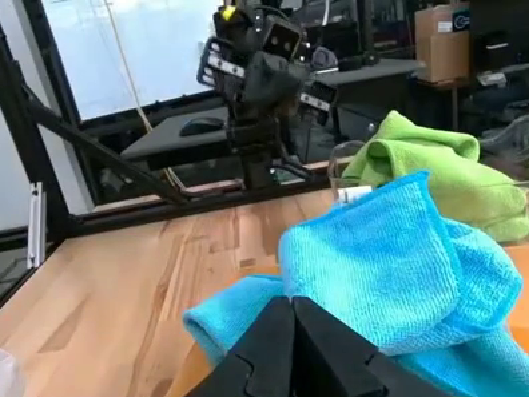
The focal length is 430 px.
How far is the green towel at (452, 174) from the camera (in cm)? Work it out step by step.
Physical span ≈ 16.6 cm
Edges: (370, 141), (528, 206)
Span in the image = sqrt((528 - 370)^2 + (206 - 141)^2) = 171 px
Distance = focal length * physical span / span in the image = 430 * 16.6 / 171 = 41.7 cm
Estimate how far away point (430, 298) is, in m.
0.215
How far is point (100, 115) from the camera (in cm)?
302.7
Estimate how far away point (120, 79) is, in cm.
297.9
